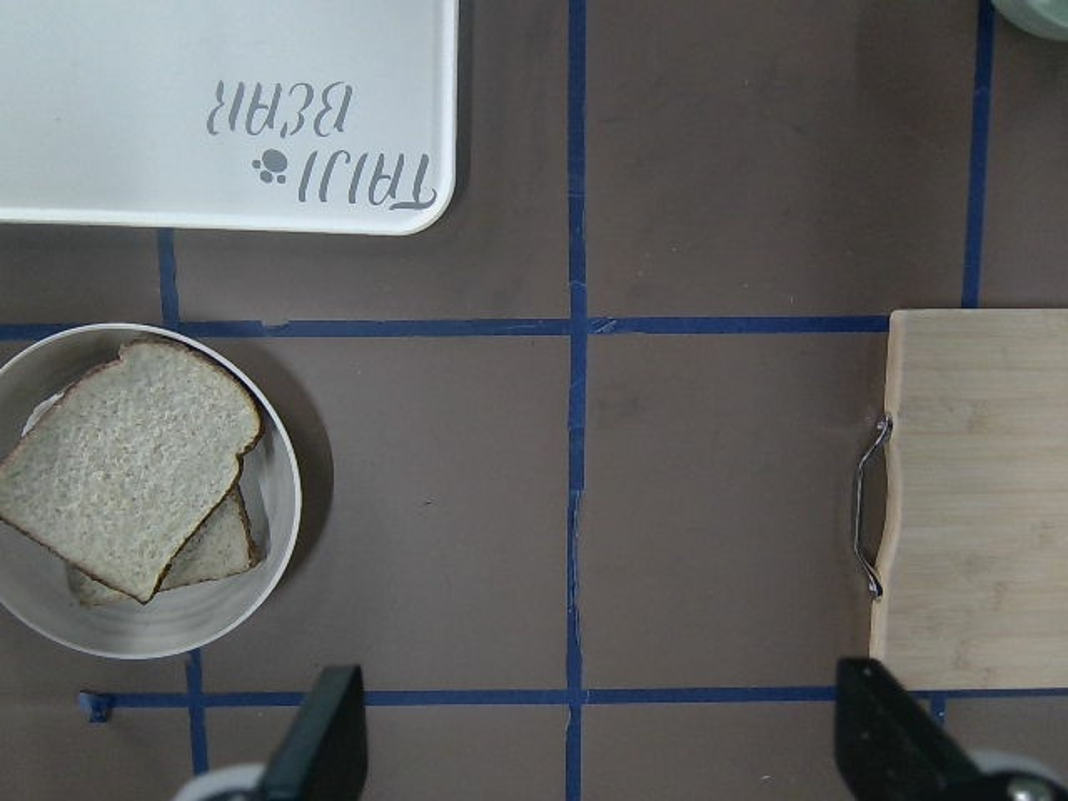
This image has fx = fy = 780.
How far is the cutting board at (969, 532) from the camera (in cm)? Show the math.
True size ~ 23.5 cm
Edges: (969, 311), (969, 686)
Apparent size = 686 - 311 = 375 px
Distance = focal length * true size / apparent size = 780 * 23.5 / 375 = 48.9 cm
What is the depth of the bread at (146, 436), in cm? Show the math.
True size ~ 13.4 cm
Edges: (58, 553), (205, 359)
Apparent size = sqrt((205 - 58)**2 + (553 - 359)**2) = 243 px
Distance = focal length * true size / apparent size = 780 * 13.4 / 243 = 43.0 cm
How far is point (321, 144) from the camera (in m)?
0.452
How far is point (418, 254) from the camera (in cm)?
46.2
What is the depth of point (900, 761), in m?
0.119
